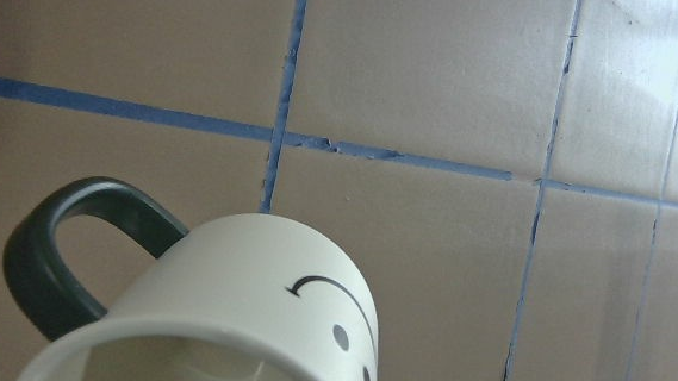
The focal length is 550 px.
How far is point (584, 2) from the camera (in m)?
0.65
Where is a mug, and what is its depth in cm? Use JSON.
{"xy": [244, 343], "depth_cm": 11.3}
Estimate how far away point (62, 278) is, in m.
0.13
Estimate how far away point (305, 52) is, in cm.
40.1
